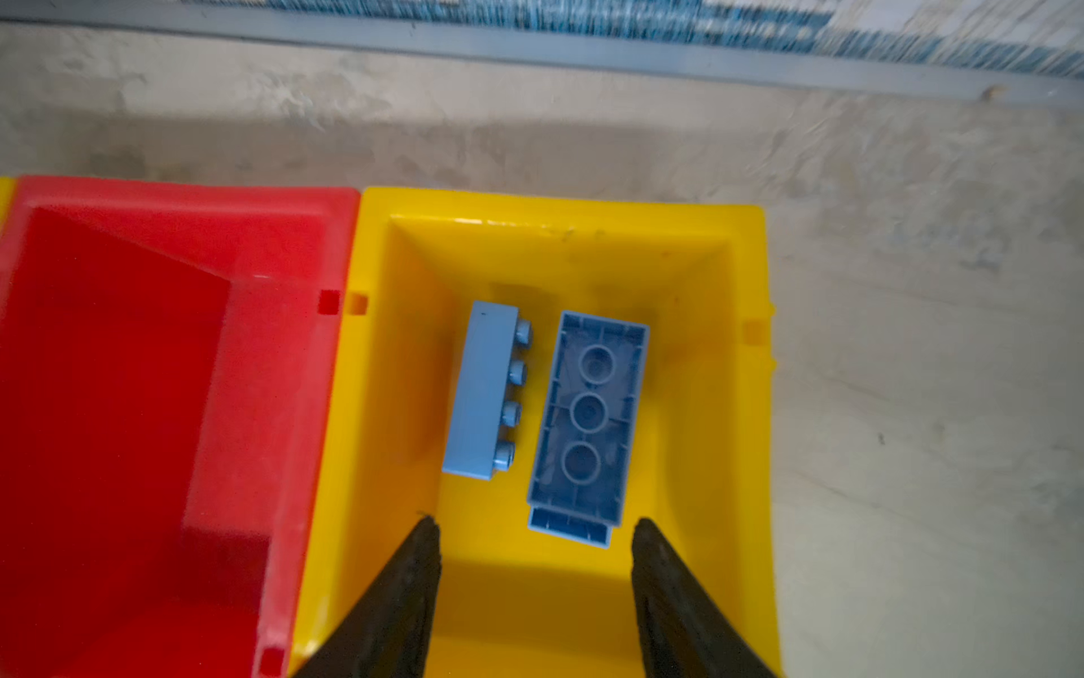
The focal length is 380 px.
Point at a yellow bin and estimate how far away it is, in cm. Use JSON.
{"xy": [536, 613], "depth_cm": 16.1}
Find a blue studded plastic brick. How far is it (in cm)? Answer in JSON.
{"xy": [480, 450], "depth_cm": 14.4}
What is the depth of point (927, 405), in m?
0.171
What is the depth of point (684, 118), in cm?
19.9
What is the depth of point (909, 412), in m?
0.171
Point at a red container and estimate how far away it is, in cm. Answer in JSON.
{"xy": [171, 292], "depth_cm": 16.8}
